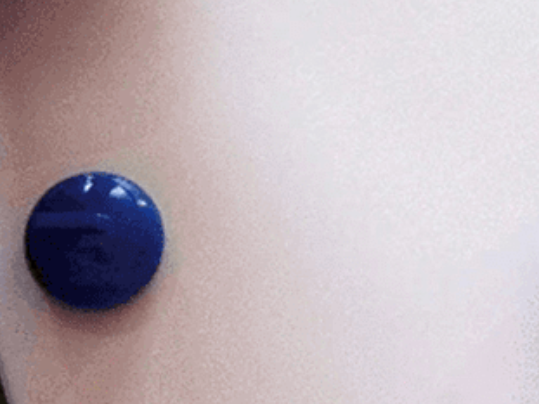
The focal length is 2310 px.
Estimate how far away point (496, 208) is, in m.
0.438
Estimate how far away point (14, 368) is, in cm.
43.2
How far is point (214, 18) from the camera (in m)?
0.450
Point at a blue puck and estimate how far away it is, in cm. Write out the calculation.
Pixel: (94, 240)
Endpoints: (45, 288), (146, 193)
Size in the image = √((146 − 45)² + (288 − 193)²) = 139 px
True size ≈ 2.6 cm
Distance = focal length × true size ÷ size in the image = 2310 × 2.6 ÷ 139 = 43.2 cm
